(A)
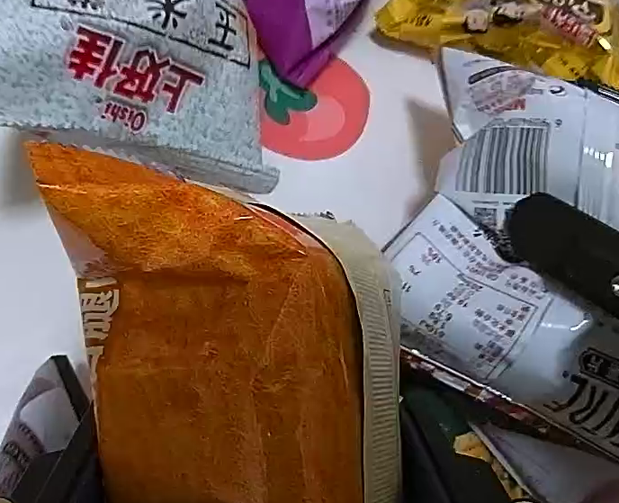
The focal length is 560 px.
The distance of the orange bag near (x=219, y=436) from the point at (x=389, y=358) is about 4cm.
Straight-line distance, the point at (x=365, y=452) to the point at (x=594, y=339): 7cm.
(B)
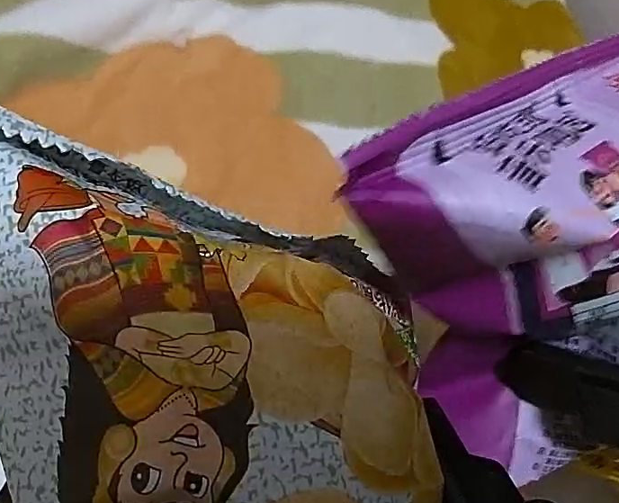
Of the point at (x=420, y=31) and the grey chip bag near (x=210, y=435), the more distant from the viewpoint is the point at (x=420, y=31).
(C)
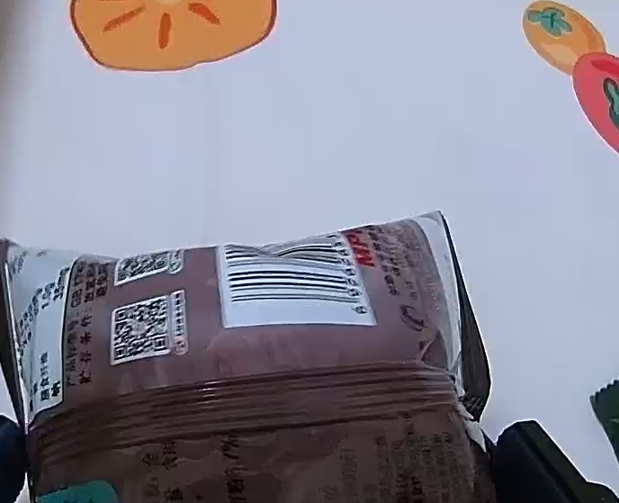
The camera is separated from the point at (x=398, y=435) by 9cm.
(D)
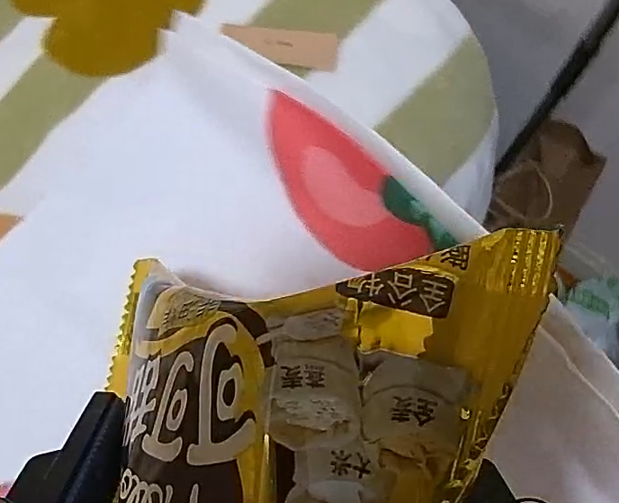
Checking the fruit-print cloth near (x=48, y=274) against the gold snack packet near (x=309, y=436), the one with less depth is the gold snack packet.
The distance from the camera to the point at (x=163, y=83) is 20cm.
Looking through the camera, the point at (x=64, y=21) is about 47cm away.
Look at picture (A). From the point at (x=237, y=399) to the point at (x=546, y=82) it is 13cm.
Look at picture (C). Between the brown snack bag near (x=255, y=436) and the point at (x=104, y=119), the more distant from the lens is the point at (x=104, y=119).
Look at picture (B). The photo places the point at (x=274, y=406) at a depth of 8cm.
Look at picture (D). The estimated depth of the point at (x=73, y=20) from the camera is 47cm.
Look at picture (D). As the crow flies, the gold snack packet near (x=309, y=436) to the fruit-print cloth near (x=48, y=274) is 14cm.
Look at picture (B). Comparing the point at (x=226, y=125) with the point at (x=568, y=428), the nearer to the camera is the point at (x=568, y=428).
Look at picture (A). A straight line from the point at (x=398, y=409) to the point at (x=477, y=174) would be 8cm long.
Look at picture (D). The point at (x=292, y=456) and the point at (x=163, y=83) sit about 16cm from each other.
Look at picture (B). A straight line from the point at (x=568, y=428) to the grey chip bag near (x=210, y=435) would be 10cm long.
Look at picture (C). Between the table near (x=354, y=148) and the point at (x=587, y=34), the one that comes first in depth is the table near (x=354, y=148).
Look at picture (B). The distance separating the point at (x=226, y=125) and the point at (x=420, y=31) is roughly 25cm.
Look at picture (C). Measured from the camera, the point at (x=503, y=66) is 21cm away.
